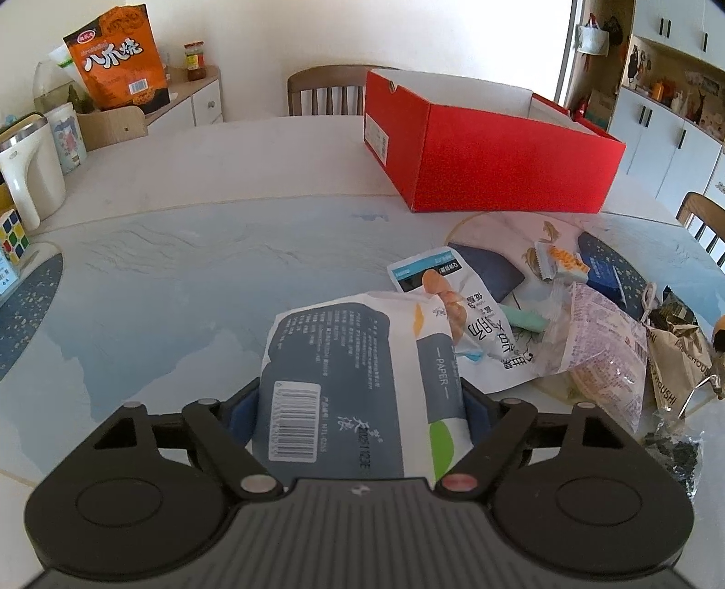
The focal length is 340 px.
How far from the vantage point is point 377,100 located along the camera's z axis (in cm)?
37.0

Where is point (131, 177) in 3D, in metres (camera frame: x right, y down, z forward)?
(-0.322, -0.165, 0.378)

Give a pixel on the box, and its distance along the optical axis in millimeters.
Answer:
(500, 165), 296 millimeters

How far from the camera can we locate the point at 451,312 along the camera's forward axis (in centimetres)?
20.6

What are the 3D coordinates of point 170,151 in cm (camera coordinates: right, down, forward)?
(-29.6, -22.3, 43.9)

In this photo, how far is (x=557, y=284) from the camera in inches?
10.21

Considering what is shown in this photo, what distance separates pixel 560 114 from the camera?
39.1 cm

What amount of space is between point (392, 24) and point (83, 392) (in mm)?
1252

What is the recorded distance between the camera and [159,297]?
0.226m

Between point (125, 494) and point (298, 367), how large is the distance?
8.8cm

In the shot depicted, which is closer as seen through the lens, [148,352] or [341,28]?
[148,352]

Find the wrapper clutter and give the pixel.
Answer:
(592, 344)

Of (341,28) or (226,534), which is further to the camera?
(341,28)

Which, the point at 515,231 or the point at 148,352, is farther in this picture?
the point at 515,231

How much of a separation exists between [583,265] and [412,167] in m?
0.182

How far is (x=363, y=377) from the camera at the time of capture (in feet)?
0.426

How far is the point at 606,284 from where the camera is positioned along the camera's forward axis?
0.810ft

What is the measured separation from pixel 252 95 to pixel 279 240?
3.404 ft

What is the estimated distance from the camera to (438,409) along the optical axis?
12.2 centimetres

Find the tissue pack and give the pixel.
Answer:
(359, 390)

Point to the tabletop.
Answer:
(189, 289)
